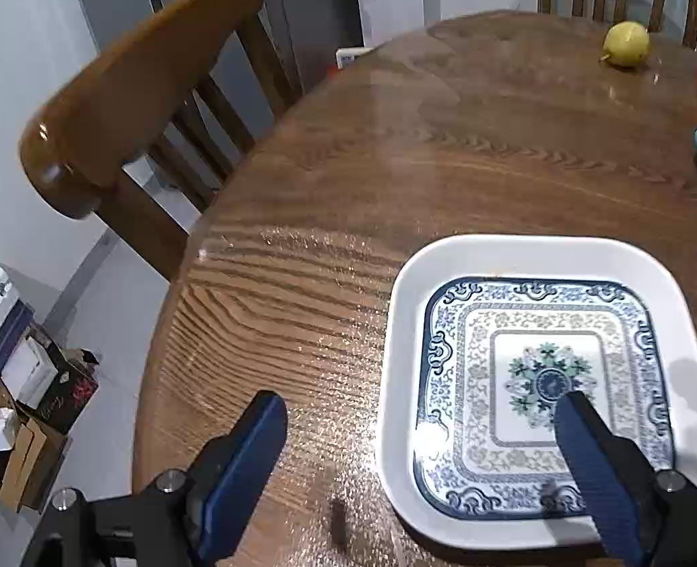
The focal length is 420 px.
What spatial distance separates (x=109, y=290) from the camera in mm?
1437

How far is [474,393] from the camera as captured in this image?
17.2 centimetres

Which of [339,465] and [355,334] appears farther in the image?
[355,334]

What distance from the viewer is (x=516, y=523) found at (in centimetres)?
13.2

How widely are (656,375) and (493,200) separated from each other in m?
0.151

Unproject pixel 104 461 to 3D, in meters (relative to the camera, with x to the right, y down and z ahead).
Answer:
(-0.762, 0.515, 1.005)

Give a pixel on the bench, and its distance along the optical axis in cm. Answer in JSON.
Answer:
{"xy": [458, 151], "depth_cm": 29.3}

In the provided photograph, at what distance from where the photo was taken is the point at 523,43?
0.416 meters

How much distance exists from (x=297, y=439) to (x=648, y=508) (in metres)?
0.159

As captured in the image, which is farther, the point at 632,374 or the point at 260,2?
the point at 260,2

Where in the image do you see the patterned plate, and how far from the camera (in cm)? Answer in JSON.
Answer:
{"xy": [549, 387], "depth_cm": 16.4}

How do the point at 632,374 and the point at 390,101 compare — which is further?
the point at 390,101

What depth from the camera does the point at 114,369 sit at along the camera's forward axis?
120.9 cm

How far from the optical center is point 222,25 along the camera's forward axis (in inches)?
16.26

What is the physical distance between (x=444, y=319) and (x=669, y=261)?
6.05 inches

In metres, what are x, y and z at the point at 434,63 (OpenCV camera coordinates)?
(0.085, -0.243, 0.400)

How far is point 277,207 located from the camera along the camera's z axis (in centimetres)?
29.0

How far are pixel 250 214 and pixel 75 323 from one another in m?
1.495

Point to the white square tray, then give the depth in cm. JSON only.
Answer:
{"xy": [405, 360], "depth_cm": 18.1}

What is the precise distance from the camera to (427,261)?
202 millimetres
